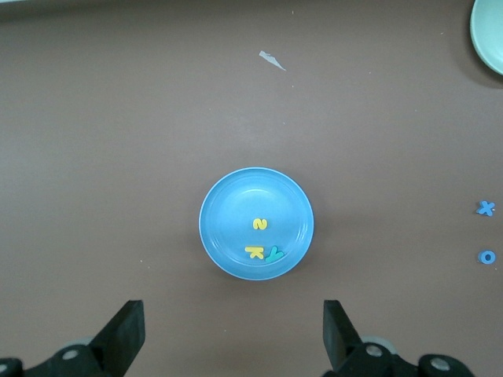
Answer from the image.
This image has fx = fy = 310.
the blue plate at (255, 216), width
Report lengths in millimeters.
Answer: Maybe 196 mm.
